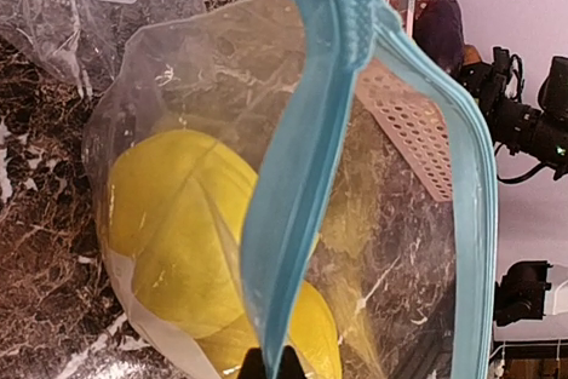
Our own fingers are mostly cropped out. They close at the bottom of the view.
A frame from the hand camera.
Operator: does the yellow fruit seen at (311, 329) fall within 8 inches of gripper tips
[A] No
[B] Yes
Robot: [B] Yes
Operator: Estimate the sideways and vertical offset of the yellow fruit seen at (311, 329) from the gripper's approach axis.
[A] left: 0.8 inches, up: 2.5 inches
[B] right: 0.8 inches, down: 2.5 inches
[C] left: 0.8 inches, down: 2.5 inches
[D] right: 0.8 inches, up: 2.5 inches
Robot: [B] right: 0.8 inches, down: 2.5 inches
